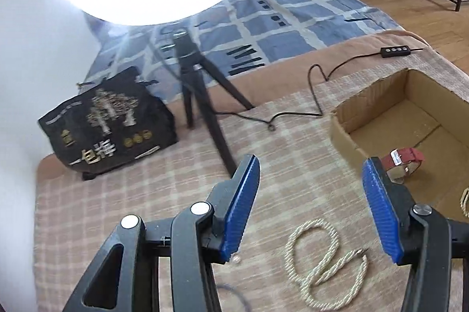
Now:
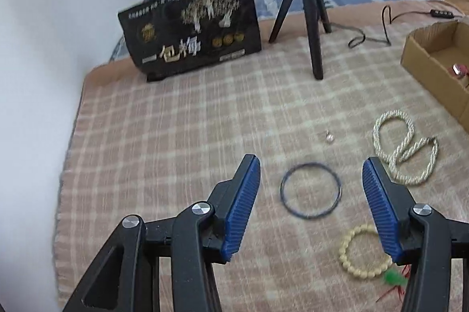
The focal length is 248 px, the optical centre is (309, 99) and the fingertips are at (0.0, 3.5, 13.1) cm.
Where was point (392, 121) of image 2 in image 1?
[312, 231]
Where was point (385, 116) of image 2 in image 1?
[302, 227]
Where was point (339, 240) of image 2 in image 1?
out of view
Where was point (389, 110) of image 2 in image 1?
[308, 218]
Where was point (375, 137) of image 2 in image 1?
[287, 256]
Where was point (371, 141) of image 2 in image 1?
[284, 261]
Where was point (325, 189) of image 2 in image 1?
out of view
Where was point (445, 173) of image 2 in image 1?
[376, 292]
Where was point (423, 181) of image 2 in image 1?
[345, 304]
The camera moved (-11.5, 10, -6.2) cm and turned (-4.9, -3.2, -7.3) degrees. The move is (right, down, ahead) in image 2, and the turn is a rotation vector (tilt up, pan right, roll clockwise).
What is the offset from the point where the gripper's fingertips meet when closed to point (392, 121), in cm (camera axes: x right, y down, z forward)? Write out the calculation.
Same point in image 1: (312, 231)
Lens distortion: too large to triangulate
Depth: about 32.9 cm
Right of the camera: about 11.5 cm
Down from the camera: about 3.0 cm
From the fingertips = (right, down, depth) - fingertips = (11.5, 3.0, 32.9) - (0.0, 3.5, 13.1) = (11.5, -0.5, 19.8) cm
Is that point where the fingertips would close? no
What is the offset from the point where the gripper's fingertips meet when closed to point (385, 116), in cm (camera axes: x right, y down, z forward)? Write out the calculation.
Same point in image 1: (302, 227)
Lens distortion: too large to triangulate
Depth: about 33.0 cm
Right of the camera: about 10.5 cm
Down from the camera: about 2.3 cm
From the fingertips = (right, down, depth) - fingertips = (10.5, 2.3, 33.0) - (0.0, 3.5, 13.1) = (10.5, -1.2, 19.9) cm
Is that point where the fingertips would close? no
